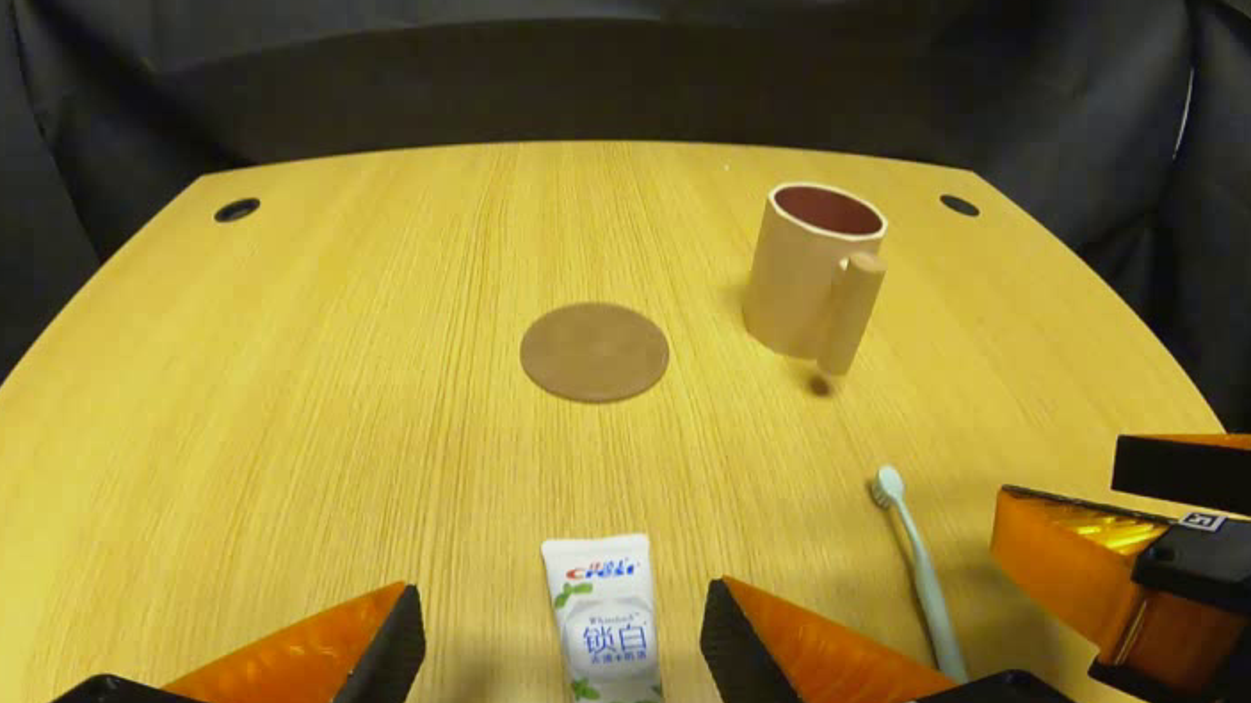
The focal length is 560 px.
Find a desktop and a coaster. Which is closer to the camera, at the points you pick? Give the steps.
Desktop: pixel (290, 392), depth: about 28.4 cm
Coaster: pixel (595, 351), depth: about 31.4 cm
Depths: 28.4 < 31.4
Closer to the camera: desktop
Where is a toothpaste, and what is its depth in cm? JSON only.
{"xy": [607, 686], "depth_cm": 15.8}
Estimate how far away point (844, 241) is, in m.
0.260
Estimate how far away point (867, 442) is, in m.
0.264
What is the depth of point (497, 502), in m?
0.239
